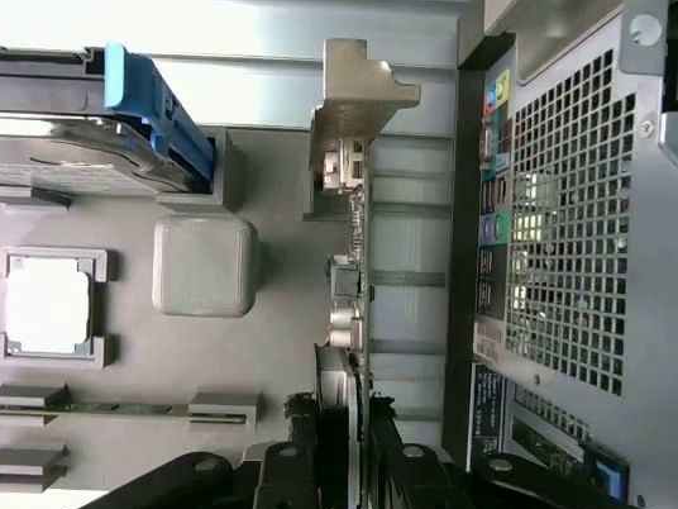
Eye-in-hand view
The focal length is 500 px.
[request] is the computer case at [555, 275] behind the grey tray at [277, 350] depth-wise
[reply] No.
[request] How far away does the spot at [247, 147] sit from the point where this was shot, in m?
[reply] 0.279 m.
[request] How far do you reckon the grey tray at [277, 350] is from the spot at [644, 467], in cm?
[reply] 18.2 cm.
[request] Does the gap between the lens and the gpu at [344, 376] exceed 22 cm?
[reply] No.
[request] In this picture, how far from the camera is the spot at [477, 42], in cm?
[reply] 25.3 cm.
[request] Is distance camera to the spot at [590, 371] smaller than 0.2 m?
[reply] Yes.
